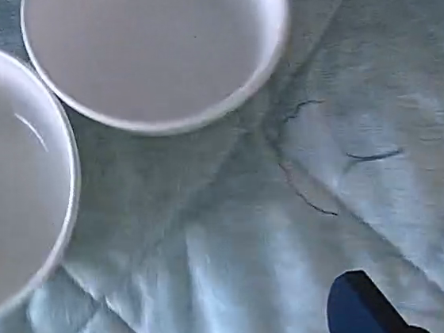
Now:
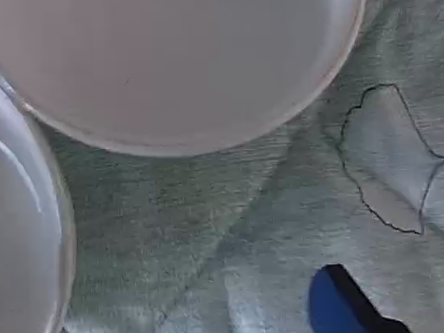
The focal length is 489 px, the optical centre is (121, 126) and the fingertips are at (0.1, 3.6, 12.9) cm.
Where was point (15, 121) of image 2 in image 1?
[47, 109]
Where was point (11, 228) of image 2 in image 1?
[32, 191]
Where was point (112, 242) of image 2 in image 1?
[104, 202]
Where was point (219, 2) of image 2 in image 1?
[192, 37]
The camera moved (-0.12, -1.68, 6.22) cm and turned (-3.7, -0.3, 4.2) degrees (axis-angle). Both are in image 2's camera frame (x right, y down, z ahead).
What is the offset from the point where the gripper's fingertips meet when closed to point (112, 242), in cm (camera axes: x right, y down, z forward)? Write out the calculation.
Same point in image 1: (104, 202)
Lens distortion: small
Corrected for the turn = (104, 202) rotated by (3.7, 0.3, -4.2) degrees = (111, 171)
Disparity in y = 171 - 242 = -71 px
Pixels from centre = 171 - 126 = 45 px
Depth = (focal length * move down - pixels from centre * move ahead) / disparity = (489 * (-1.68) - 45 * 6.22) / (-71) = (-821.52 - 279.9) / (-71) = -1101.42 / (-71) = 15.5 cm
Right of the camera = (x - centre x) * depth / focal length = (112 - 121) * 15.5 / 489 = -0.3 cm
Down from the camera = (y - centre y) * depth / focal length = (242 - 126) * 15.5 / 489 = 3.7 cm
Offset = (right, down, depth) - fingertips = (-0.3, 3.7, 15.5) - (0.1, 3.6, 12.9) = (-0.4, 0.1, 2.6) cm
Would the fingertips close on that exact spot? no
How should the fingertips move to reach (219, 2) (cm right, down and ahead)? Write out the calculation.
Same point in image 1: (192, 37)
Lens distortion: small
Corrected for the turn = (192, 37) rotated by (3.7, 0.3, -4.2) degrees = (188, -1)
Disparity in x = 188 - 219 = -31 px
Pixels from centre = 188 - 121 = 67 px
Depth = (focal length * move right - pixels from centre * move ahead) / disparity = (489 * (-0.12) - 67 * 6.22) / (-31) = (-58.68 - 416.74) / (-31) = -475.42 / (-31) = 15.3 cm
Right of the camera ~ 3.2 cm
Down from the camera ~ -4.1 cm
Offset = (right, down, depth) - fingertips = (3.2, -4.1, 15.3) - (0.1, 3.6, 12.9) = (3.1, -7.7, 2.4) cm
Would the fingertips close on that exact spot? no
